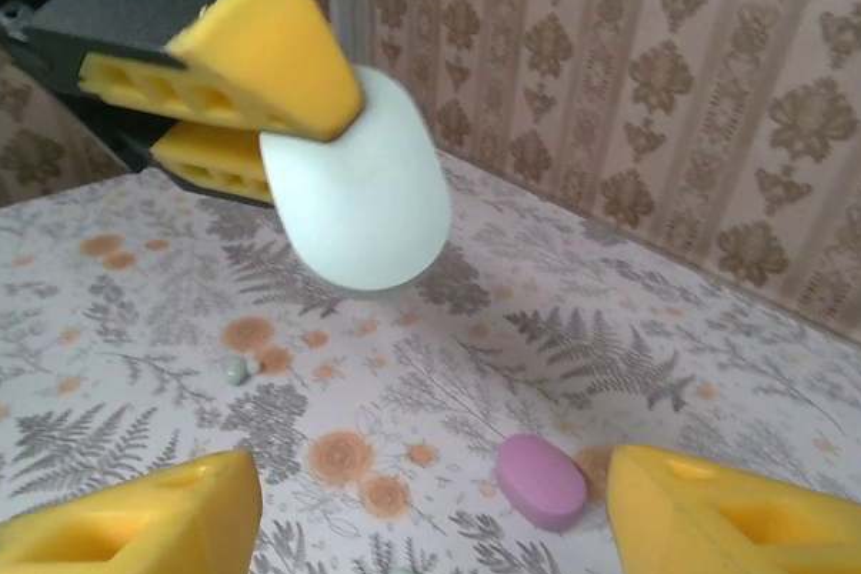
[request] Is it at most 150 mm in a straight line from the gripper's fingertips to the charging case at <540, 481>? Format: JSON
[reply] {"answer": false}
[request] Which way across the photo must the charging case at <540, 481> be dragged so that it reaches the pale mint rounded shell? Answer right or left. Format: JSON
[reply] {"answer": "left"}
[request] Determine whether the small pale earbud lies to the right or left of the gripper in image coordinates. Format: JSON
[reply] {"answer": "left"}
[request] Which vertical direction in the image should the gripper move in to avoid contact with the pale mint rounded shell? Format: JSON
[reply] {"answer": "down"}
